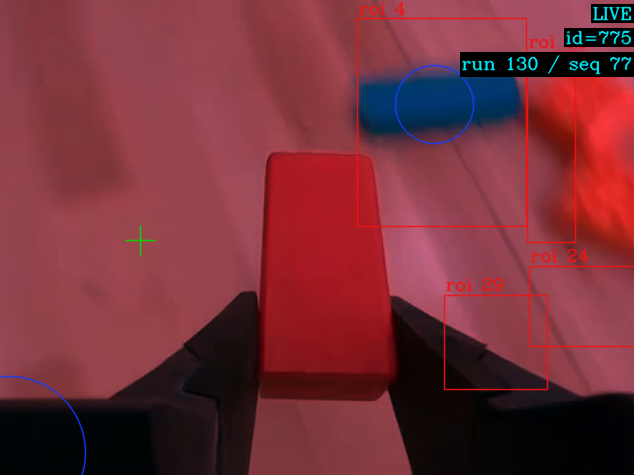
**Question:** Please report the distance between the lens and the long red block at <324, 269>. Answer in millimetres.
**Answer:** The estimated depth of the long red block at <324, 269> from the camera is 98 mm.

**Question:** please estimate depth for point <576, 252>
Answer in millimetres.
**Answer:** The camera is separated from point <576, 252> by 207 mm.

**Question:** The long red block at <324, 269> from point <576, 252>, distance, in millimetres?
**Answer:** Going straight from the long red block at <324, 269> to point <576, 252> covers 160 mm.

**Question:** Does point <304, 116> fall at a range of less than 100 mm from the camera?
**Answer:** No.

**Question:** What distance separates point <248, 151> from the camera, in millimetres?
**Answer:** The distance from the camera to point <248, 151> is 223 mm.

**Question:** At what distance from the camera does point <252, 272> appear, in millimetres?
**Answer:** Point <252, 272> has a depth from the camera of 208 mm.

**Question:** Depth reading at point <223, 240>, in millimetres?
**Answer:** Relative to the camera, point <223, 240> sits at a depth of 212 mm.

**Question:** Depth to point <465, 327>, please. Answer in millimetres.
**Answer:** The estimated depth of point <465, 327> from the camera is 200 mm.

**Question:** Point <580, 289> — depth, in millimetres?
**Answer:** The estimated depth of point <580, 289> from the camera is 203 mm.

